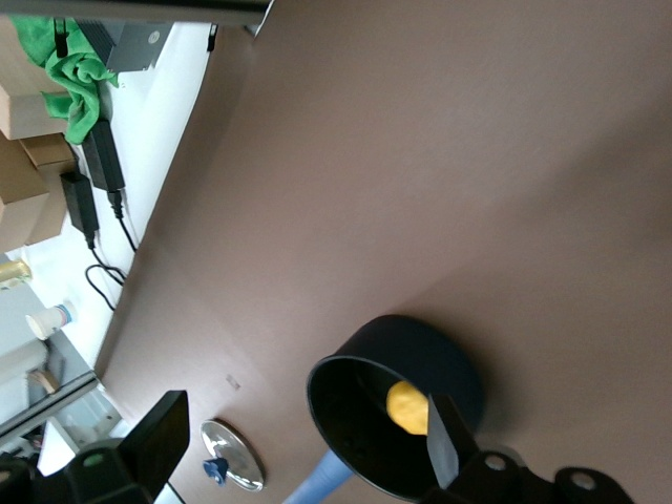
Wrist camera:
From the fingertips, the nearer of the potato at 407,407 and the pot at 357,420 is the potato.
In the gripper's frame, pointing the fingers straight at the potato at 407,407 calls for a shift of 8.4 cm to the right and 12.8 cm down.
